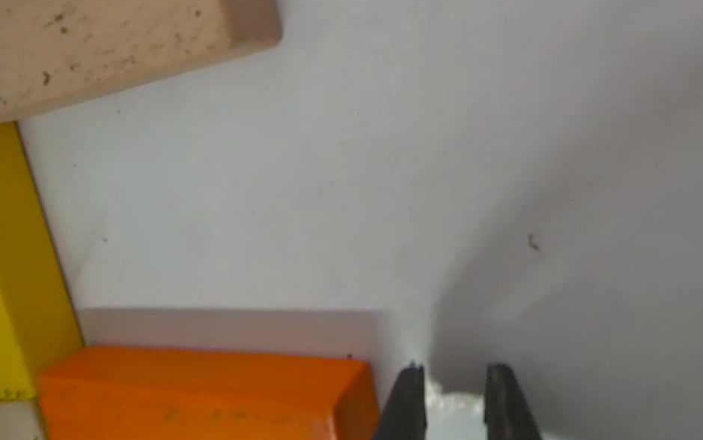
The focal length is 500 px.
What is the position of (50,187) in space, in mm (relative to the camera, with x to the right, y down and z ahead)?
(-77, -10, 151)

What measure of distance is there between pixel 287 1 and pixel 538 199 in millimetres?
60

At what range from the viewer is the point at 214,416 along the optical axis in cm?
12.2

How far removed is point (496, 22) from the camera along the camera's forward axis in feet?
0.26

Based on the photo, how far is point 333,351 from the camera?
0.393ft

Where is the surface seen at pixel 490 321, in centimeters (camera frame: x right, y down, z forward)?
(2.7, 1.8, 9.8)

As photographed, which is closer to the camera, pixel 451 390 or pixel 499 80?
pixel 499 80

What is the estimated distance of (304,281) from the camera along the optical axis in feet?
0.39

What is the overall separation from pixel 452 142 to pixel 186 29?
2.02 inches

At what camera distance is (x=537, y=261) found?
3.53 inches

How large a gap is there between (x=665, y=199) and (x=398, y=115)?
0.05m

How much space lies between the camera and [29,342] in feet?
0.51

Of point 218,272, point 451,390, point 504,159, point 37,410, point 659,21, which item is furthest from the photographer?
point 37,410

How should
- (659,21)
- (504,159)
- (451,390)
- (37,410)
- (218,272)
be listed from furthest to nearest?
1. (37,410)
2. (218,272)
3. (451,390)
4. (504,159)
5. (659,21)

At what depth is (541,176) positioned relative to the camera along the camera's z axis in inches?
3.29

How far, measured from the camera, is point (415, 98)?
90mm

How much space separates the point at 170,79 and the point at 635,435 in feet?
0.38

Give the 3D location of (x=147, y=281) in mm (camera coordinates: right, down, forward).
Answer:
(-49, 12, 143)

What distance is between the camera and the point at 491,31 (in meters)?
0.08

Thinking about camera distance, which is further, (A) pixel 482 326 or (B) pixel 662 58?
(A) pixel 482 326

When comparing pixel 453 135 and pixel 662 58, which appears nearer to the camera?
pixel 662 58

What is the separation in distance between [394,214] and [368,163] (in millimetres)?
11
